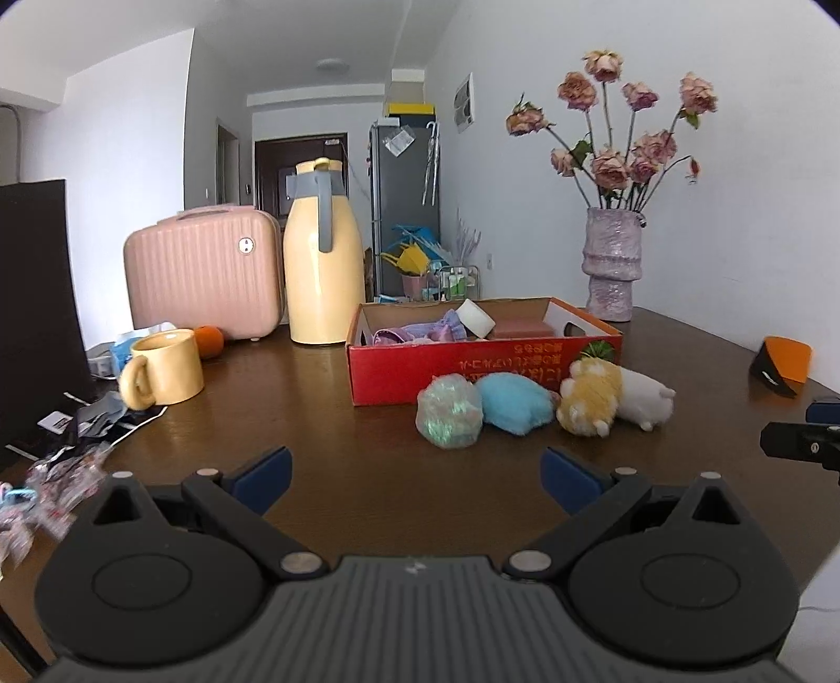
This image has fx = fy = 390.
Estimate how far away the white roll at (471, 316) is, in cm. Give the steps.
True size ≈ 5.8 cm
Edge pixels: (460, 306), (489, 332)
Apparent size = √((489 - 460)² + (332 - 306)²) = 39 px
Distance = focal length · true size / apparent size = 390 · 5.8 / 39 = 58.0 cm
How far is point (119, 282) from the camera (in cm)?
233.6
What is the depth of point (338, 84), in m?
3.69
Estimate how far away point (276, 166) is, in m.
4.24
